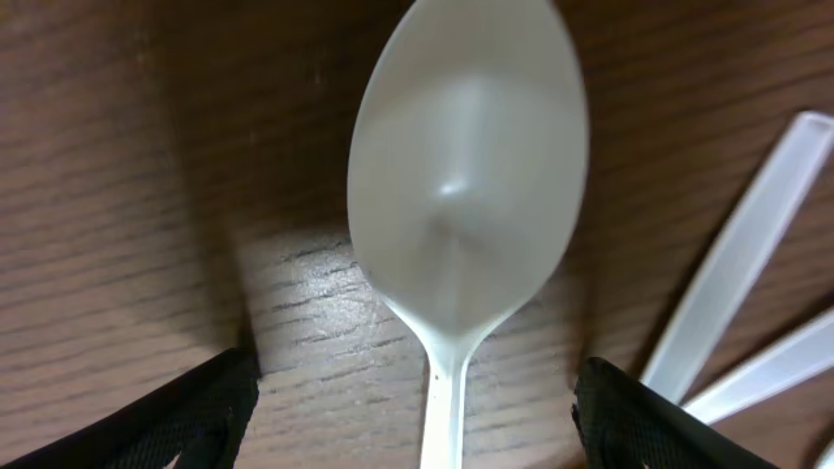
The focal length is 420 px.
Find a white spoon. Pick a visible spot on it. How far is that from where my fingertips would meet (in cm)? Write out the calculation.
Where the fingertips would meet: at (412, 388), depth ≈ 9.5 cm
White spoon: at (463, 220), depth ≈ 7.7 cm
Forward = object depth − fingertip depth = 7.7 − 9.5 = -1.8 cm
Right of the fingertips ≈ 0.9 cm
Down from the fingertips ≈ -3.7 cm
Straight-line distance = √(forward² + right² + down²) = √((-1.8)² + 0.9² + (-3.7)²) = 4.2 cm
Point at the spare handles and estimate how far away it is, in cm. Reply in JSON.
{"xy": [736, 261], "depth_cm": 8.6}
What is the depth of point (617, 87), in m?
0.072
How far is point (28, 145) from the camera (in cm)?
7.5
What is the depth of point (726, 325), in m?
0.093
